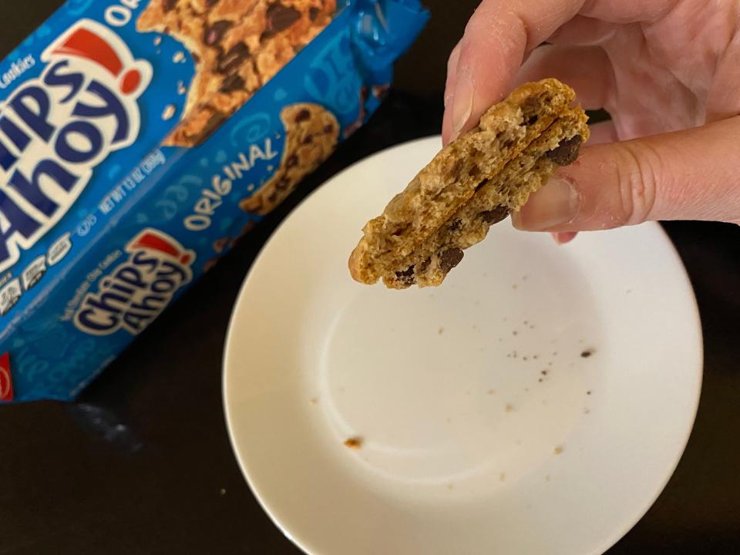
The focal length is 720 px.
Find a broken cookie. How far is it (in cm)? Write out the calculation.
Pixel: (472, 187)
Opposite edges: (361, 282), (573, 97)
Span in pixels = sqrt((573 - 361)^2 + (282 - 97)^2) = 281 px
Actual span: about 5.6 cm
Depth = focal length * actual span / span in pixels = 720 * 5.6 / 281 = 14.3 cm
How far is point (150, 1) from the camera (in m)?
0.195
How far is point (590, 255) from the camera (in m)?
0.211
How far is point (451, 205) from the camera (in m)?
0.143
